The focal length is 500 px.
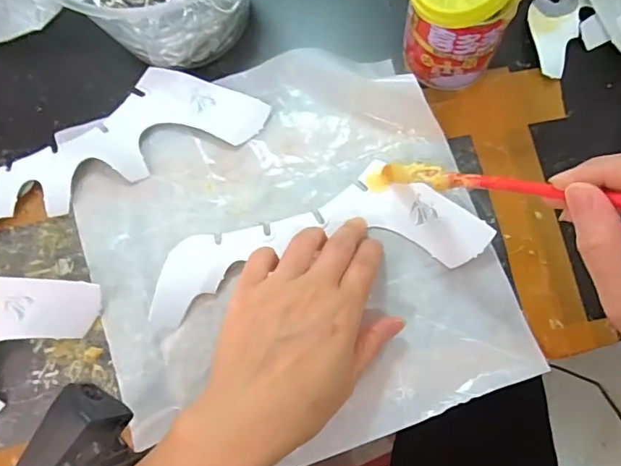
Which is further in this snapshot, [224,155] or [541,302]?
[224,155]

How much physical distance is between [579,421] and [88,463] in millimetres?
991

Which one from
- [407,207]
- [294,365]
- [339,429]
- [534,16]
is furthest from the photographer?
[534,16]

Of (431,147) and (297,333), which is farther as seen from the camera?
(431,147)

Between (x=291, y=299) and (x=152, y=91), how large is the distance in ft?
0.662

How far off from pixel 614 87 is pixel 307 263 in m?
0.272

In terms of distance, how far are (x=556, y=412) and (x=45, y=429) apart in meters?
0.989

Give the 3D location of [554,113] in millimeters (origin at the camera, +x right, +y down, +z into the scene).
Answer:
(177, -86, 358)

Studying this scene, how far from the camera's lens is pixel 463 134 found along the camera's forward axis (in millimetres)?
360

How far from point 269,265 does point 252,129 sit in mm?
122

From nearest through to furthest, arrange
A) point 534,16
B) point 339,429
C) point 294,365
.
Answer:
point 294,365 → point 339,429 → point 534,16

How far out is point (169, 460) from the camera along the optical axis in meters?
0.238

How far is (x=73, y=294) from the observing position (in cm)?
32.7

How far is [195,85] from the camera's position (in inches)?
14.89

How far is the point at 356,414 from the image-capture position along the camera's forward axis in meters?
0.304

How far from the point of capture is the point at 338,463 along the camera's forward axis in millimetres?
928

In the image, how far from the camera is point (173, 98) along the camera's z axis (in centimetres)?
37.7

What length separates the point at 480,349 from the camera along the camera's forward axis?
31.2cm

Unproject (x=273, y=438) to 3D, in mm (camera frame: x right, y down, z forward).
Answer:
(-18, 101, 240)

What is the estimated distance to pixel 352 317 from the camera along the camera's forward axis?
0.273m

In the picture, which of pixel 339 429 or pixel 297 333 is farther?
pixel 339 429

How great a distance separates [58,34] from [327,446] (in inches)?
13.78

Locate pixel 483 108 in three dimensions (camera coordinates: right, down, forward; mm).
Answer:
(126, -89, 362)
